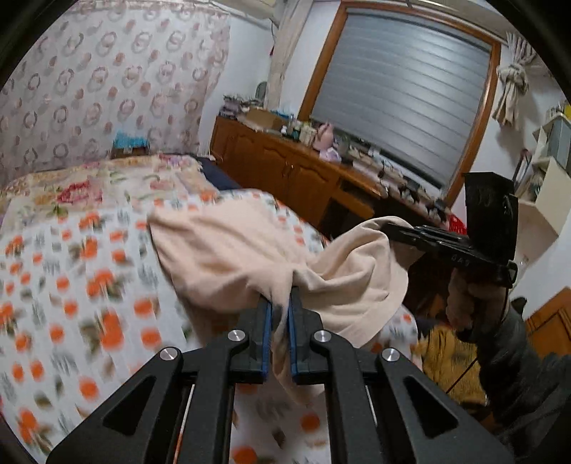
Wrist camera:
* **depth reading for pixel <102, 247> (cm):** 23.3
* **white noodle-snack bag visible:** false
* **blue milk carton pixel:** not found
* **wooden cabinet (x, y):** <303, 171>
